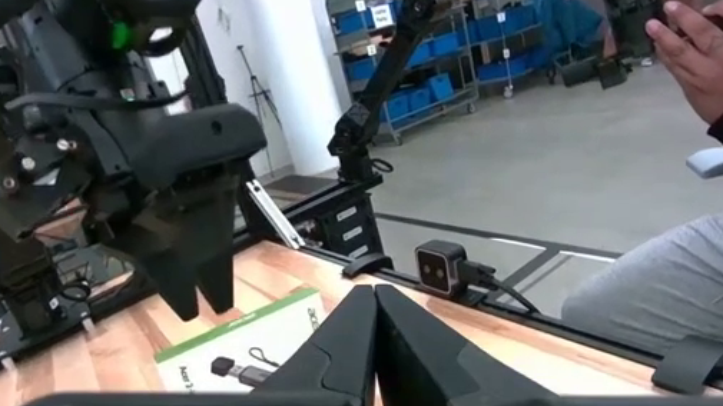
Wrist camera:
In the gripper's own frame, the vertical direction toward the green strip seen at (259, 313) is down.
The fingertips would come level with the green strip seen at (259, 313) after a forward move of 0.189 m.
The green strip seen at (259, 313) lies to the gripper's left.
